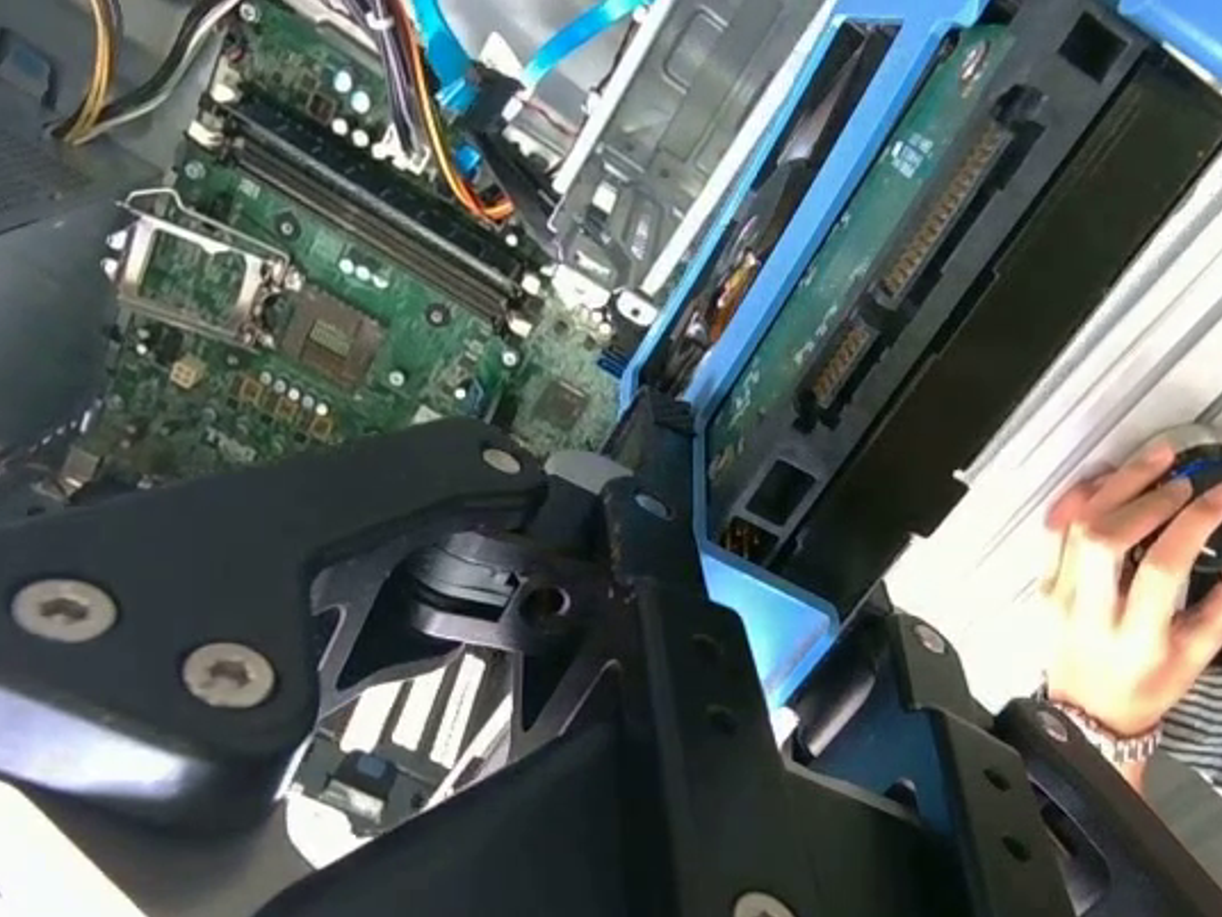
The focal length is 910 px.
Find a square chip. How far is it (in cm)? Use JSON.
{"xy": [331, 338], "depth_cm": 43.1}
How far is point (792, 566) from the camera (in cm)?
13.3
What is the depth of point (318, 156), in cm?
37.5
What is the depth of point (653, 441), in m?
0.14
